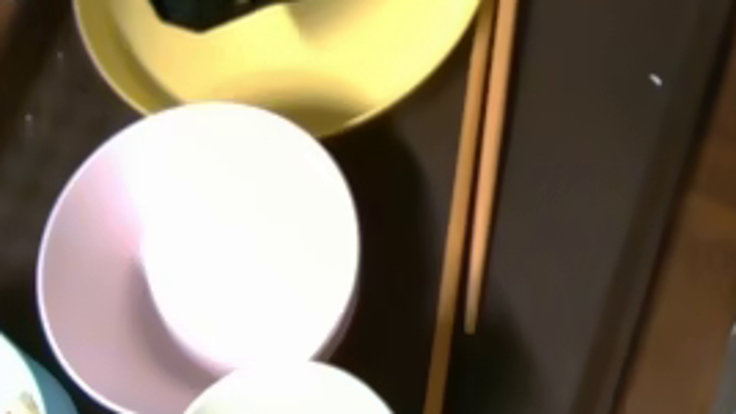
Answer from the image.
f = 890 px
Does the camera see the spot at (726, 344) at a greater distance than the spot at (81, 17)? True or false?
false
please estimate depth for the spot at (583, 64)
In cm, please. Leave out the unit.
37.1
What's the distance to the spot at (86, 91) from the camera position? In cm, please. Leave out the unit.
42.3
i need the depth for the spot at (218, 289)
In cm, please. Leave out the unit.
36.6
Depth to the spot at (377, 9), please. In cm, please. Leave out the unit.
39.8
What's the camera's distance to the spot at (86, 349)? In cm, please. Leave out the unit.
33.5
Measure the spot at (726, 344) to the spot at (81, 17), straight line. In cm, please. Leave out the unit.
30.2
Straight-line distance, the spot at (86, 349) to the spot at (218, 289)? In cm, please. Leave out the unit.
5.4
